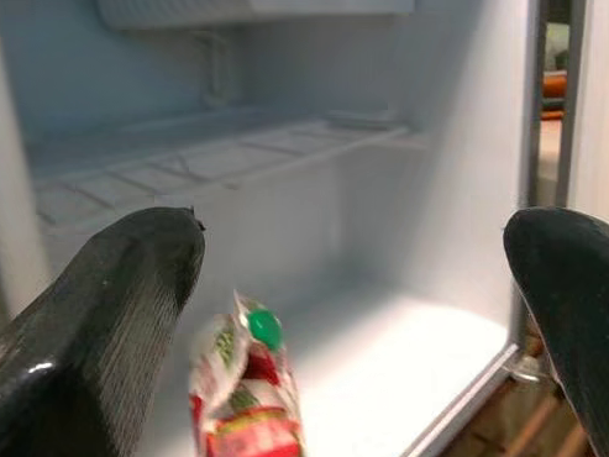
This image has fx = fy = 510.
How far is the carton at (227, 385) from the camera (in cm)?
32.4
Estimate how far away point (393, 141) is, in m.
0.48
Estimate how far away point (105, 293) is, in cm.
6.5
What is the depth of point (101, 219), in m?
0.28
